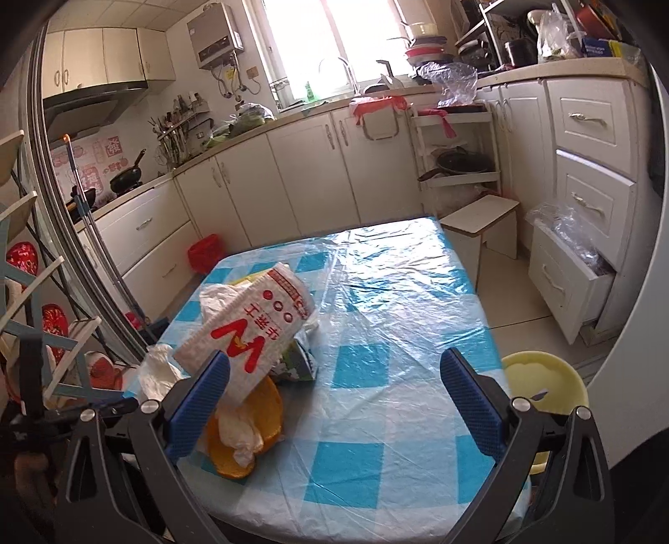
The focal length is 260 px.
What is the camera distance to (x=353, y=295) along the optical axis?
34.6cm

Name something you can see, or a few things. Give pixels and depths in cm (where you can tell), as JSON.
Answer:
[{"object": "small white stool", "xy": [481, 226], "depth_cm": 72.7}, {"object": "table", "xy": [397, 314], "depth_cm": 29.2}, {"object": "pale yellow round stool", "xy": [544, 377], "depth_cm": 33.4}, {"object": "white drawer", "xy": [573, 276]}]

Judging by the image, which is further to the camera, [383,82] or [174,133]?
[174,133]

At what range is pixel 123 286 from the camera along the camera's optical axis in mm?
712

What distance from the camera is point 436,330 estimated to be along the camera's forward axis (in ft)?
0.827

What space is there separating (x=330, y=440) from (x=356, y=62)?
6.540ft

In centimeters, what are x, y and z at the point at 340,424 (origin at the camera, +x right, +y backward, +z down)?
(0.5, -19.6, 12.2)

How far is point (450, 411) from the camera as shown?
0.569ft

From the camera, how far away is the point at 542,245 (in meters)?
0.574

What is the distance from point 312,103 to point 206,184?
91.3 cm

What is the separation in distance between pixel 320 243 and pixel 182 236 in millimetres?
1375

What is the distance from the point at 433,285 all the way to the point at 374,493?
0.818ft

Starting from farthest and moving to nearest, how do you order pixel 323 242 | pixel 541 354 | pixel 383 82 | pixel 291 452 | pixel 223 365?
1. pixel 383 82
2. pixel 323 242
3. pixel 541 354
4. pixel 291 452
5. pixel 223 365

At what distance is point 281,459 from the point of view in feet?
0.580

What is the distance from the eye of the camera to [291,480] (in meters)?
0.158

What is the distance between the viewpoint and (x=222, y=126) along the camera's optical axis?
1.264m

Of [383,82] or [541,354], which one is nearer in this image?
[541,354]

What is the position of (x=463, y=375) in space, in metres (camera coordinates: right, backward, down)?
(0.049, -0.085, 0.036)
